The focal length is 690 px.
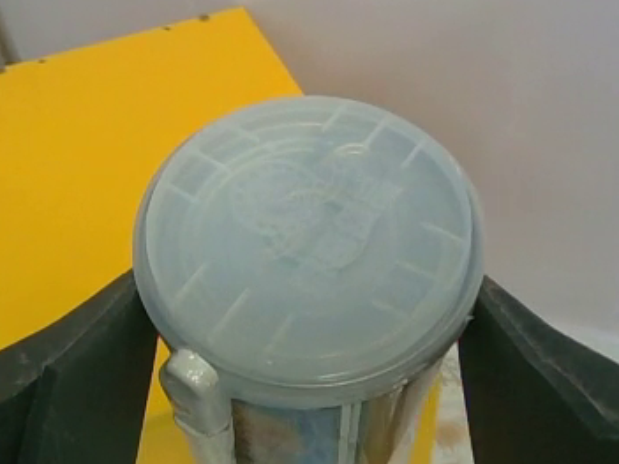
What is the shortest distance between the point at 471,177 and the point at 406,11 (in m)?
0.173

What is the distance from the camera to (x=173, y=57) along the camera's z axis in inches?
20.43

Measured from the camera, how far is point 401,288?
119 mm

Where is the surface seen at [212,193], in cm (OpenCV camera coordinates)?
(-1.8, -0.7, 13.0)

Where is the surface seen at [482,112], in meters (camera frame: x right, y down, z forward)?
(0.144, -0.100, 0.566)

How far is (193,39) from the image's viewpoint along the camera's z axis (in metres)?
0.532

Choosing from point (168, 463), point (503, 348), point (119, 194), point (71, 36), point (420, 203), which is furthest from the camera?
point (71, 36)

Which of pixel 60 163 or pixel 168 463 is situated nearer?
pixel 168 463

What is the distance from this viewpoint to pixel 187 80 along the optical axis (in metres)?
0.497

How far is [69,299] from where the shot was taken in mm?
369

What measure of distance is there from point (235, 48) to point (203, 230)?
16.47 inches

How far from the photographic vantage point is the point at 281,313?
0.384ft

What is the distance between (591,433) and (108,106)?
1.504ft

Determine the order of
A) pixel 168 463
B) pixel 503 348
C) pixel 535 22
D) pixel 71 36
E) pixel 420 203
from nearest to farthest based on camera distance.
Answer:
pixel 503 348 → pixel 420 203 → pixel 168 463 → pixel 535 22 → pixel 71 36

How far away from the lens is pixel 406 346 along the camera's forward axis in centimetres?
11.4

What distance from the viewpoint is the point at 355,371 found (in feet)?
0.371

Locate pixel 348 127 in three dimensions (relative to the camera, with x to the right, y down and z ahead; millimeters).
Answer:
(8, -21, 140)

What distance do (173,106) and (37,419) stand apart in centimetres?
41.4

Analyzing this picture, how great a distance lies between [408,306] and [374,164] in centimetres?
3.1

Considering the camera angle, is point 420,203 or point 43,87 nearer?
point 420,203

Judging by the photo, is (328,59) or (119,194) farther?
(328,59)

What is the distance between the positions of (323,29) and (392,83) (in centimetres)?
7.4

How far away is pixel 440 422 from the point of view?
68.1 cm
